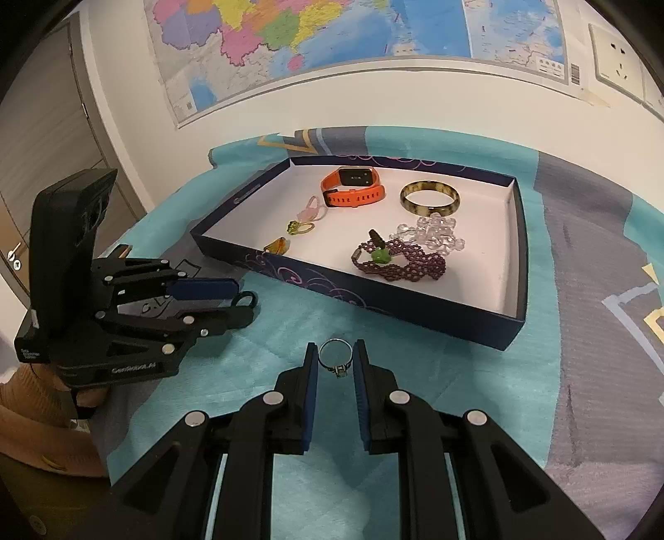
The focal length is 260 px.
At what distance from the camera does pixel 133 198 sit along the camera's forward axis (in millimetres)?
1024

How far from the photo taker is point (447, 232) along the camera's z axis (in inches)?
7.27

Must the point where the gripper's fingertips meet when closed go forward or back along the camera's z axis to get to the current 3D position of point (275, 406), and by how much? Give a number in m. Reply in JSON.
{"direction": "back", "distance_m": 0.055}

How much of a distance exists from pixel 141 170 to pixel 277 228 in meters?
1.25

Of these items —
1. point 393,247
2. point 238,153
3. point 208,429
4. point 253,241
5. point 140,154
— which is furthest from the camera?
point 140,154

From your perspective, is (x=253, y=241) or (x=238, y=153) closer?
(x=253, y=241)

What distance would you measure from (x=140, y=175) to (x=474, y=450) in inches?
61.11

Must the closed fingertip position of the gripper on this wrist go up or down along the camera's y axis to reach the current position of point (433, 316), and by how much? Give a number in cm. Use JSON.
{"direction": "up", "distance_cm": 2.0}

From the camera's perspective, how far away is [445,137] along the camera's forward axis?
0.28 m

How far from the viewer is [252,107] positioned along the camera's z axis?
40.7 cm

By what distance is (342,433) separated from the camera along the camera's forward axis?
11.7 cm

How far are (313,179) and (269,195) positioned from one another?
63mm

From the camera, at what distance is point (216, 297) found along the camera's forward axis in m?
0.19

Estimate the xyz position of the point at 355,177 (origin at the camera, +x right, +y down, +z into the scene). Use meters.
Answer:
(0.025, -0.127, 0.273)

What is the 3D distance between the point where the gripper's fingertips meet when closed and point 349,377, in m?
0.02

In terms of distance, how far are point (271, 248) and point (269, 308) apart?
0.06 metres

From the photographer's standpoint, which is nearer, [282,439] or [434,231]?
[282,439]

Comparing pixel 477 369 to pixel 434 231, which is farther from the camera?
pixel 434 231

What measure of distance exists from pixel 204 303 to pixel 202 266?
0.193 feet

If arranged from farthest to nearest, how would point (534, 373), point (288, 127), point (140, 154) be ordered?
1. point (140, 154)
2. point (288, 127)
3. point (534, 373)

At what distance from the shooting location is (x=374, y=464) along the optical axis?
102 millimetres

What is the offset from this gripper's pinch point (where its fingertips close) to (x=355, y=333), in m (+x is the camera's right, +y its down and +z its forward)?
(0.013, -0.008, 0.027)

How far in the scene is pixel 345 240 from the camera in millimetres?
217

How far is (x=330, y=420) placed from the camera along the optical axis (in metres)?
0.12

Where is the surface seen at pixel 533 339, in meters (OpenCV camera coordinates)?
(0.126, 0.033, 0.122)

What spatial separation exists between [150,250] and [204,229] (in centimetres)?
14.4

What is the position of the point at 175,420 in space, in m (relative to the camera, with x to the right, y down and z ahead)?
(-0.109, 0.091, 0.133)
